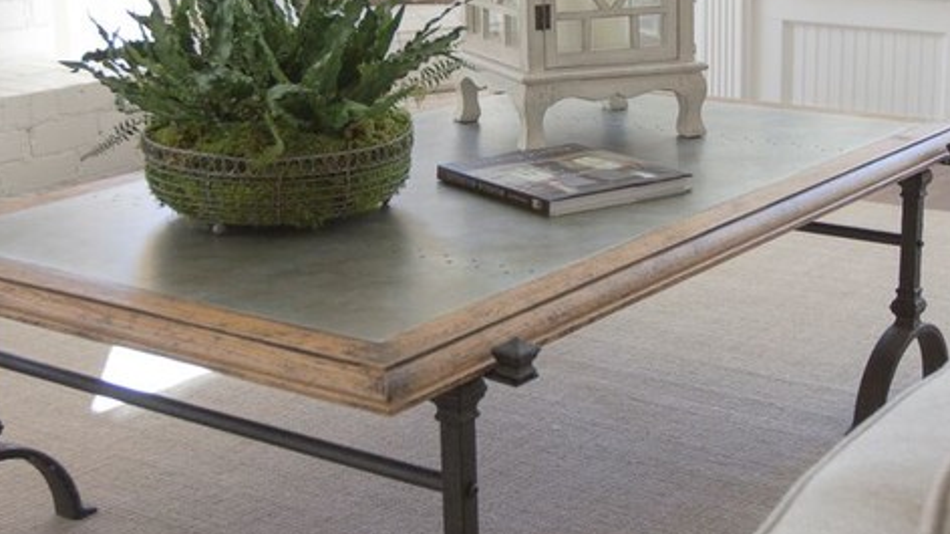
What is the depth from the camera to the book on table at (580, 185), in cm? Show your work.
Opposite edges: (437, 167), (691, 186)
Physical span across the view ≈ 31.7 cm
Span in the image = √((691 − 437)² + (186 − 167)²) = 255 px
Focal length ≈ 1710 px
Distance = focal length × physical span / span in the image = 1710 × 31.7 / 255 = 212.6 cm
